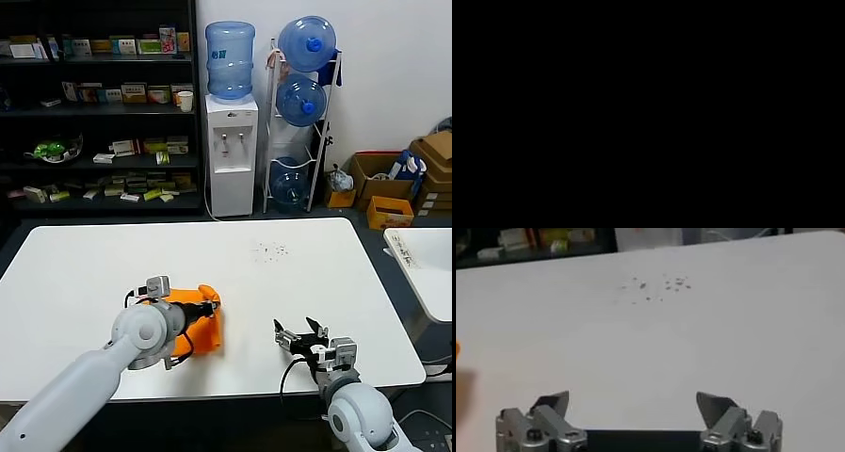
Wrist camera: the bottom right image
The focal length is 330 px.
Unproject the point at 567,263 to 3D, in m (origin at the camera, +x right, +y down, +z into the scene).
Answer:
(-0.161, -0.149, 0.626)

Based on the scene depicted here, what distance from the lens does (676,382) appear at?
1.093 ft

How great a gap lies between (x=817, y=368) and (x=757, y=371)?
5.3 centimetres

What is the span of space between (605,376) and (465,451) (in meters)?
0.146

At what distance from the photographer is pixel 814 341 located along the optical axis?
0.362m

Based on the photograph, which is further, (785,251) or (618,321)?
(785,251)

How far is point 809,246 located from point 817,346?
26.6cm

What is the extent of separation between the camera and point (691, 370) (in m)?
0.345

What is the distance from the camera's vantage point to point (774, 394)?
1.012 feet

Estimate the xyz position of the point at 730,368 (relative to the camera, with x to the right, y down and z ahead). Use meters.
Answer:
(0.078, 0.028, 0.341)

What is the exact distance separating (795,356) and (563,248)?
1480 mm

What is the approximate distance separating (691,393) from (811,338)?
0.485ft

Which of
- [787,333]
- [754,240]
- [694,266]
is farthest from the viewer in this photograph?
[754,240]

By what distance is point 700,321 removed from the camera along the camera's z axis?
41.3cm

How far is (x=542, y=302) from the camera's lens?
501 millimetres

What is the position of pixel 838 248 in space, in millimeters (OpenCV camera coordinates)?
(287, -141, 533)

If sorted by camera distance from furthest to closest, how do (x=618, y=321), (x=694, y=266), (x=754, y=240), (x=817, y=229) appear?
(x=817, y=229) → (x=754, y=240) → (x=694, y=266) → (x=618, y=321)

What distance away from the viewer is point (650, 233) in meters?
1.486

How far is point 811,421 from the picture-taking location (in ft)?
0.927

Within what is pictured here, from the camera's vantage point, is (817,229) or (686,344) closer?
(686,344)

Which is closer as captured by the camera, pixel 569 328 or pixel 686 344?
pixel 686 344

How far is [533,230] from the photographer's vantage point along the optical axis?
69.66 inches

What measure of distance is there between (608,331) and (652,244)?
1180 mm
